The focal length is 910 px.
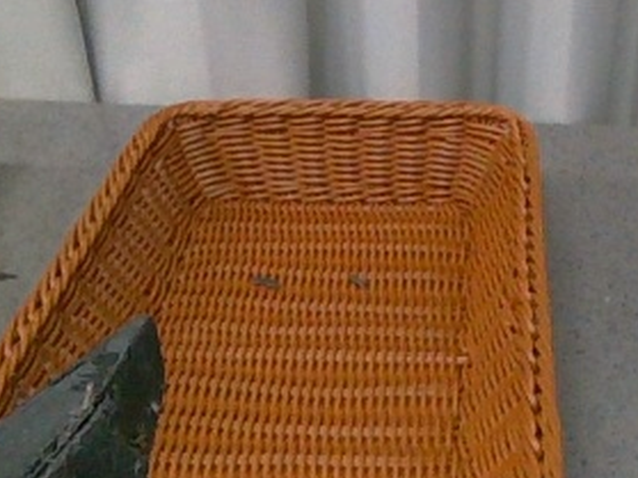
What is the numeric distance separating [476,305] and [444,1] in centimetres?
27.7

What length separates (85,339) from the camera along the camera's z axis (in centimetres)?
47.0

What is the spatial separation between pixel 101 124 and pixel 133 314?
0.259m

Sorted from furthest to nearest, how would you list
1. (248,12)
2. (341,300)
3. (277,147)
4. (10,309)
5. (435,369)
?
(248,12), (277,147), (10,309), (341,300), (435,369)

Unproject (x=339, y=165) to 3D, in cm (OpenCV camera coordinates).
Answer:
(1.4, -4.8, 59.2)

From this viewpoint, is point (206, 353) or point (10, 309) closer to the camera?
point (206, 353)

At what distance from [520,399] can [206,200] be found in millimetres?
283

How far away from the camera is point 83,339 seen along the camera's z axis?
1.535ft

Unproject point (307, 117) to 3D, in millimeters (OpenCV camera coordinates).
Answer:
(-7, -78, 585)

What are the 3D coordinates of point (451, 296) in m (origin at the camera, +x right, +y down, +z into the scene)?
(0.074, 0.031, 0.510)

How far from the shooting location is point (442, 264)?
53.4 centimetres

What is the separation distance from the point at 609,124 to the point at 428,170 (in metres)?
0.203

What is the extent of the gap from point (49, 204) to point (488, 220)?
0.982 feet

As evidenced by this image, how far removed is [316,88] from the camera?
0.739 metres

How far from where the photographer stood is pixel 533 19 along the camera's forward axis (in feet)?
2.188

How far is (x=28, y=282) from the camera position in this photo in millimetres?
574

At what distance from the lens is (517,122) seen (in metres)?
0.554

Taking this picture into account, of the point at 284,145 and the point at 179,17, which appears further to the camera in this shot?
the point at 179,17

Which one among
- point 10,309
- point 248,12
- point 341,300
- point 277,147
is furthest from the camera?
point 248,12

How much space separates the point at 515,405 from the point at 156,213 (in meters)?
0.259

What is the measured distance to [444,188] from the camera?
587 millimetres

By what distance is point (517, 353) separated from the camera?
1.347 feet
